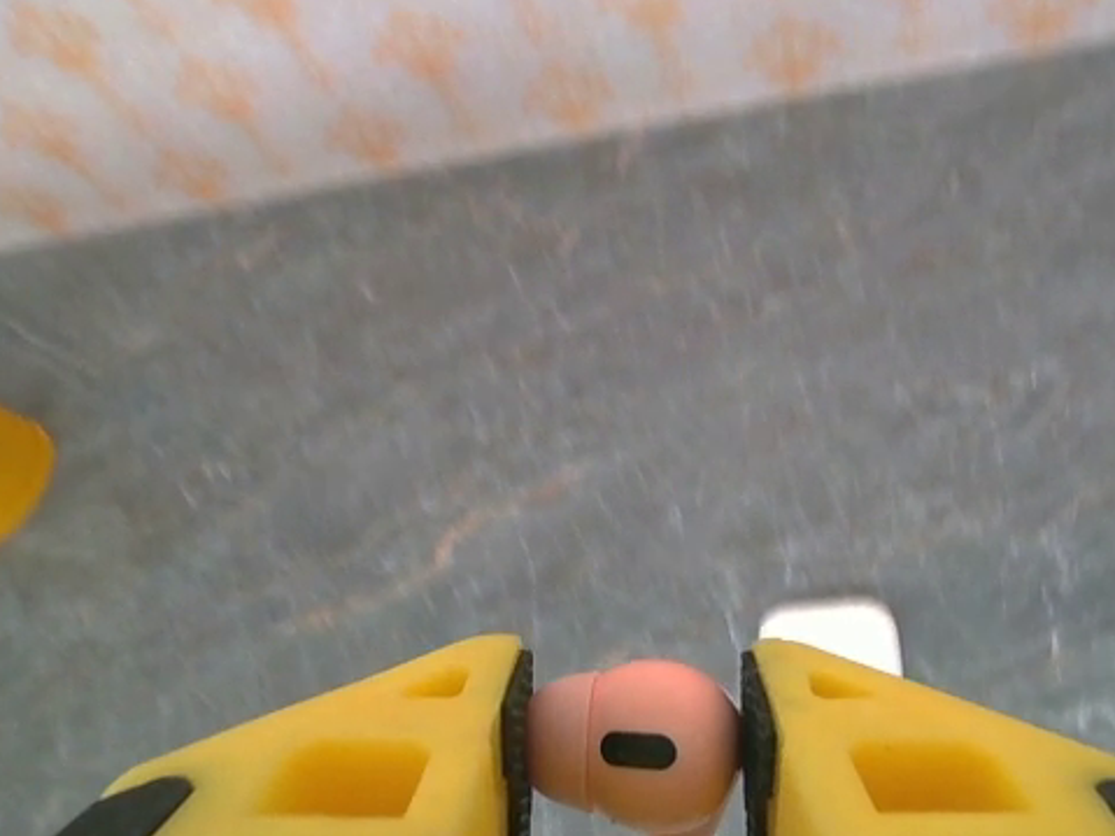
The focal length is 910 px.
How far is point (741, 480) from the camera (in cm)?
45.6
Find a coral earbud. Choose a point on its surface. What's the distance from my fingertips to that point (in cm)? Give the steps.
Where the fingertips would meet: at (643, 681), depth: about 9.3 cm
Coral earbud: at (631, 746), depth: about 8.4 cm
Forward = object depth - fingertip depth = 8.4 - 9.3 = -0.9 cm
Right of the fingertips: about -0.1 cm
Down from the fingertips: about 0.2 cm
Total distance = sqrt(forward^2 + right^2 + down^2) = sqrt((-0.9)^2 + (-0.1)^2 + 0.2^2) = 0.9 cm
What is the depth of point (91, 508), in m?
0.560
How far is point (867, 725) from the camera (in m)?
0.071
